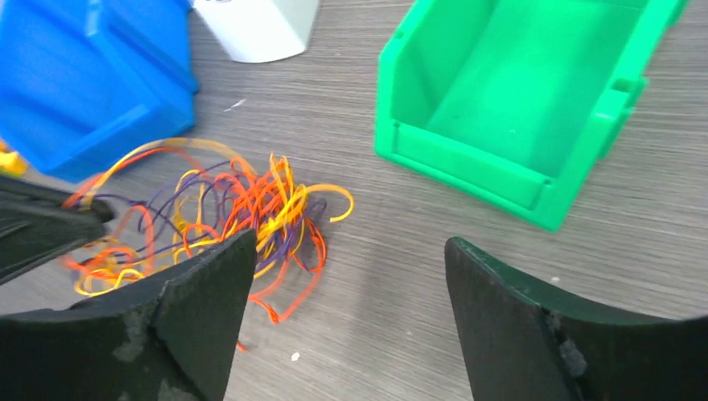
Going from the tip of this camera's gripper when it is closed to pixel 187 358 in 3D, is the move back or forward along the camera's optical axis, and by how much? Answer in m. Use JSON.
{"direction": "back", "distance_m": 0.059}

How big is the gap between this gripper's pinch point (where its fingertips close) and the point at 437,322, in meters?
0.108

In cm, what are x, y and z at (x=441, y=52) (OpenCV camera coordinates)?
(5.6, -9.9, 23.7)

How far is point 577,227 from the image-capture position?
21.1 cm

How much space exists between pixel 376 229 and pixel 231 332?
0.487 ft

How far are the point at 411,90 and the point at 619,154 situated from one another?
0.432ft

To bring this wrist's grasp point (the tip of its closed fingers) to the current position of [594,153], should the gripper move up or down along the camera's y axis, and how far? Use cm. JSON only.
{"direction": "up", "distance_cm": 3.8}

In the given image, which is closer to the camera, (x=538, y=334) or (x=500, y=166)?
(x=538, y=334)

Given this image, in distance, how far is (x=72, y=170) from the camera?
35.1cm

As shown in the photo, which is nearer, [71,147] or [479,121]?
[479,121]

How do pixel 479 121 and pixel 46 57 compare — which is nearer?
pixel 479 121

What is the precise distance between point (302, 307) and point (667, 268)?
21.9 centimetres

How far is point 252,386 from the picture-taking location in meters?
0.253

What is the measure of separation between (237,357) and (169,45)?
31.9 centimetres

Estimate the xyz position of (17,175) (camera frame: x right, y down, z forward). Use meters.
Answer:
(-0.438, -0.035, 0.461)

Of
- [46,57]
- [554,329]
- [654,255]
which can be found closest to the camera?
[554,329]

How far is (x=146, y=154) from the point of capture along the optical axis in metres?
0.377

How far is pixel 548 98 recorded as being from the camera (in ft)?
0.789

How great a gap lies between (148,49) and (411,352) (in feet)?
1.105

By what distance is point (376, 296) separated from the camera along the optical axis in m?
0.242

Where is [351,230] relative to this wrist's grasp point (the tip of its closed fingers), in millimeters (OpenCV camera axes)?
(0, 4, 116)

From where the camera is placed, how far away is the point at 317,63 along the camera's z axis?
1.095 ft

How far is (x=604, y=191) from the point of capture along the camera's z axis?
21.2 centimetres

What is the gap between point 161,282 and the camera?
9.0 cm

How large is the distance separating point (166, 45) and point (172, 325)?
1.227ft

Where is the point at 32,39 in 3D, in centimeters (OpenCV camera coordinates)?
(-34.4, -17.2, 38.0)

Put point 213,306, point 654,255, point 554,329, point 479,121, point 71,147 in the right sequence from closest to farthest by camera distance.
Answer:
point 554,329, point 213,306, point 654,255, point 479,121, point 71,147
